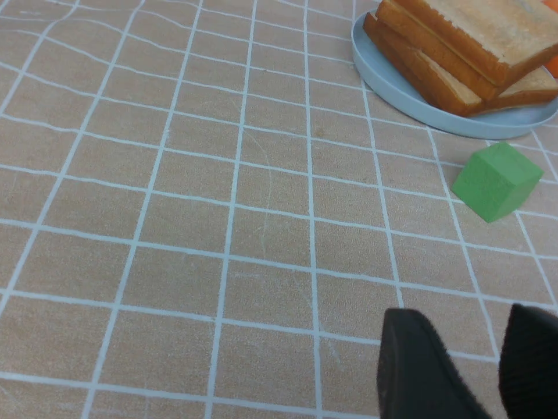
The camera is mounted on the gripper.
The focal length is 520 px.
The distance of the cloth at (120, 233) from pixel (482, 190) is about 22.8 cm.
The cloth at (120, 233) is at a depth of 27.8 cm.
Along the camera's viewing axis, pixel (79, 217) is 27.9 cm out.
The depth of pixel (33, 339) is 22.7 cm.
